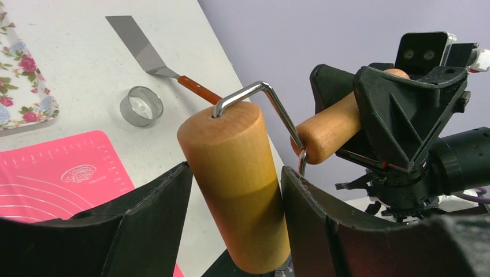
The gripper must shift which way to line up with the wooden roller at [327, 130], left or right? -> It's right for the wooden roller at [327, 130].
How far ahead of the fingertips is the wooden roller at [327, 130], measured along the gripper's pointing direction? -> Close to 2.4 cm.
